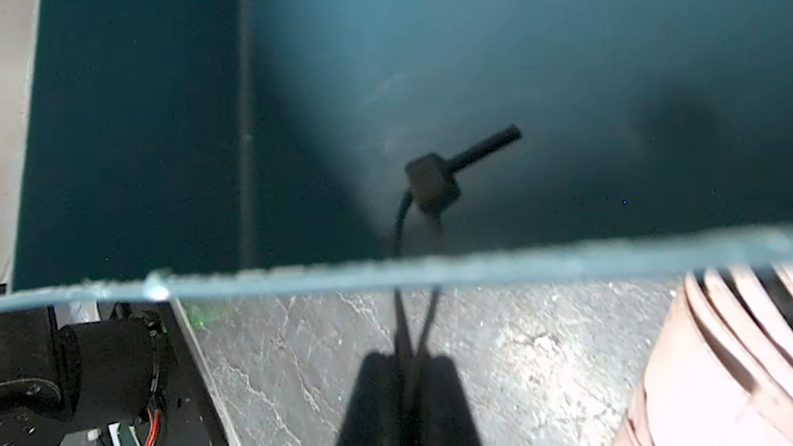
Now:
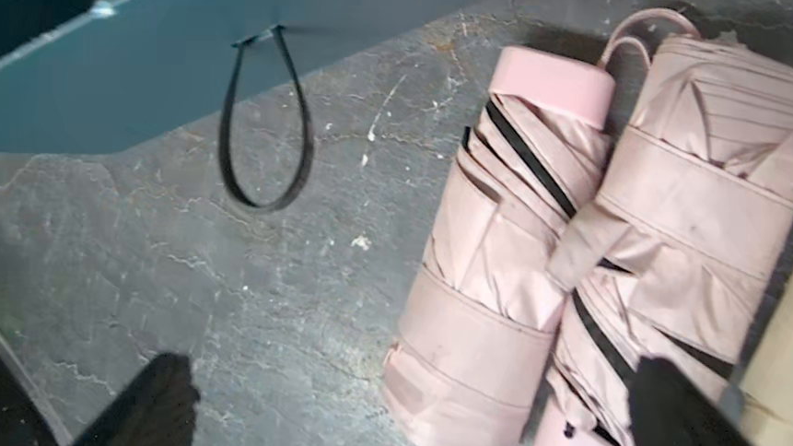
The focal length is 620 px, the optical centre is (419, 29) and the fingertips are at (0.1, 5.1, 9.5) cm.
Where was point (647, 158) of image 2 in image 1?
out of view
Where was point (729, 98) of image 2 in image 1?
out of view
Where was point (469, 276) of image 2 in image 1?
out of view
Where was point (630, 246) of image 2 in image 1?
out of view
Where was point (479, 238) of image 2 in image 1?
[718, 431]
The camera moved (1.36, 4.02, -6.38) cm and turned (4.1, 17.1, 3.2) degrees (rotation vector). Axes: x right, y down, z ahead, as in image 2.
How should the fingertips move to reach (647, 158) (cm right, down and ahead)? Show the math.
Same point in image 1: out of view, so can't triangulate
Estimated depth ≈ 23.8 cm
Right of the camera ≈ 8.8 cm
Down from the camera ≈ 4.7 cm
From the fingertips = (right, down, depth) − fingertips = (8.8, 4.7, 23.8) − (0.1, 5.1, 9.5) = (8.7, -0.4, 14.3) cm
Between the fingers? no
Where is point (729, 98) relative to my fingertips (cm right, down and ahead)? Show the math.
Same point in image 1: out of view, so can't triangulate
Estimated depth ≈ 23.2 cm
Right of the camera ≈ 11.7 cm
Down from the camera ≈ 2.4 cm
From the fingertips = (right, down, depth) − fingertips = (11.7, 2.4, 23.2) − (0.1, 5.1, 9.5) = (11.6, -2.7, 13.7) cm
Between the fingers? no
